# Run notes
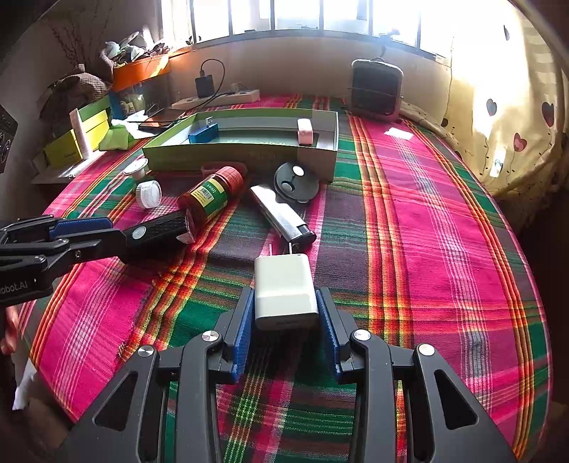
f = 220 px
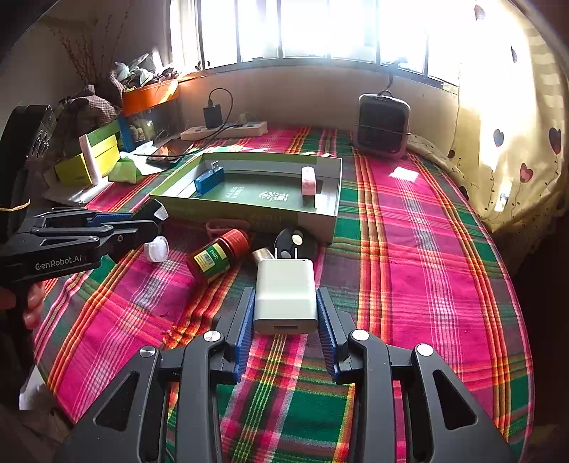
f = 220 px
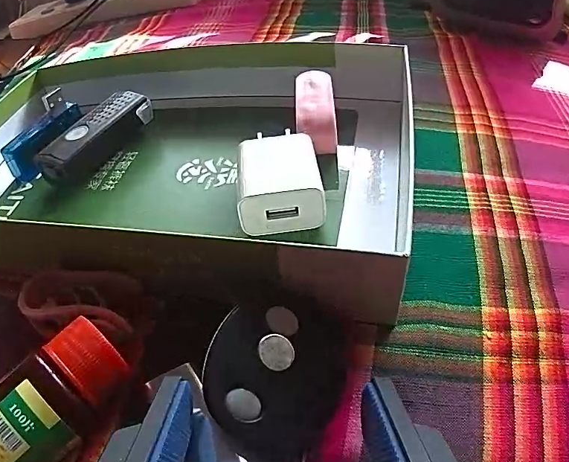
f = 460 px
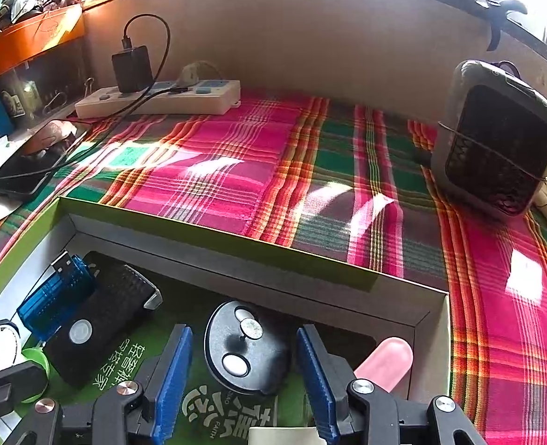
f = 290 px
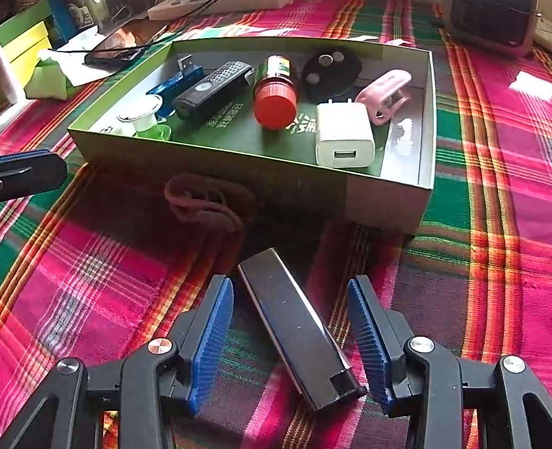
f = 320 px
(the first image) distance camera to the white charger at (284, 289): 11 cm
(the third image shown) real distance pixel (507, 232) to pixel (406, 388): 8 cm
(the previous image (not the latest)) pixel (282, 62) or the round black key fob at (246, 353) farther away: pixel (282, 62)
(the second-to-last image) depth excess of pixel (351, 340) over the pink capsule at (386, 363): 3 cm
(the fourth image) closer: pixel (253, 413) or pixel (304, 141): pixel (253, 413)
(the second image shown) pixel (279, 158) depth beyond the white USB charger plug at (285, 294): 22 cm
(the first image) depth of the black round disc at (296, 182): 19 cm
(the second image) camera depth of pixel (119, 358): 13 cm
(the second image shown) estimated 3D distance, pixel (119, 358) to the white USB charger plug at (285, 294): 16 cm
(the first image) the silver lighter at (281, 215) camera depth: 17 cm
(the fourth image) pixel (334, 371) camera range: 8 cm
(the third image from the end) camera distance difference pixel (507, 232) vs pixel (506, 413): 5 cm
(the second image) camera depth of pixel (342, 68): 45 cm
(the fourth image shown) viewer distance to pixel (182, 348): 9 cm
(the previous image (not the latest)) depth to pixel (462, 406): 11 cm
